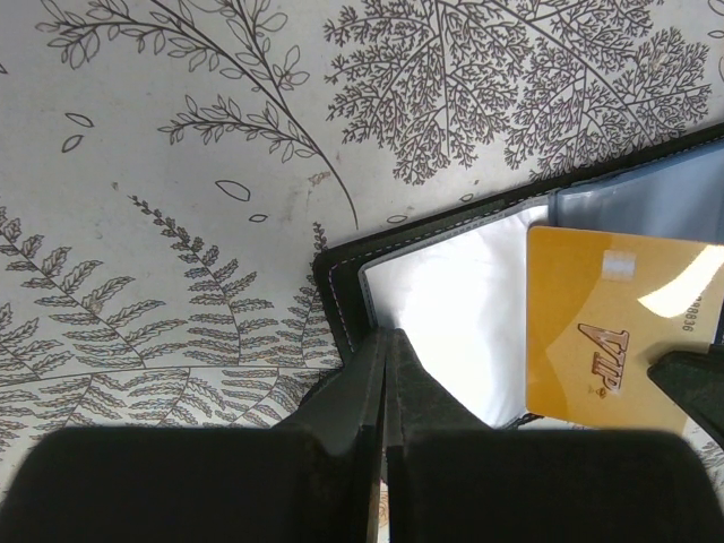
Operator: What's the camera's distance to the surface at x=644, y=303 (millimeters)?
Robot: Close to 140 mm.
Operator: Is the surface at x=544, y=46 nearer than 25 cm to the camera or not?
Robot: yes
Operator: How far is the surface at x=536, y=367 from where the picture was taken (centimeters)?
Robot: Somewhere near 17.1 cm.
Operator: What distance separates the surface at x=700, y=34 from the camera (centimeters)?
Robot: It's about 13.2 cm away.
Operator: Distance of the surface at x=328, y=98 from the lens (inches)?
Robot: It's roughly 4.5 in from the lens.
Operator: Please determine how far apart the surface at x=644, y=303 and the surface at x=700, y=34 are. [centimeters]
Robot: That's roughly 7.9 cm.
